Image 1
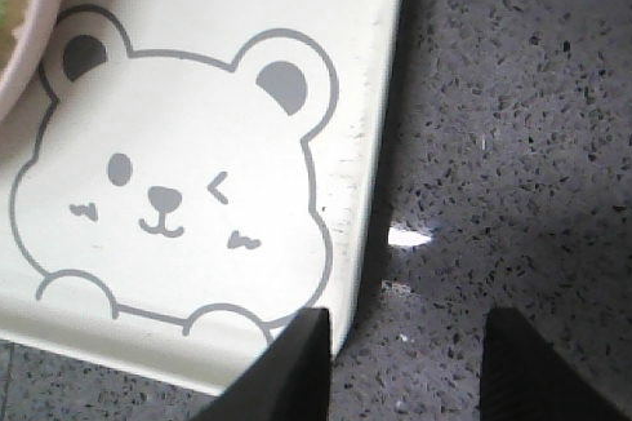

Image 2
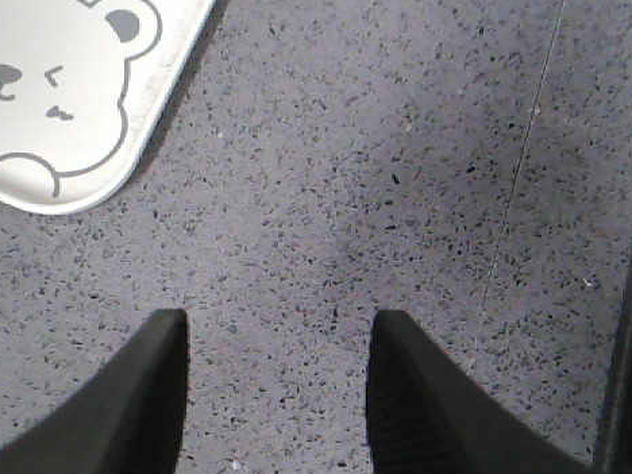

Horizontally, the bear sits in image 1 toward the left.
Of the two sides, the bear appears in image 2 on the left.
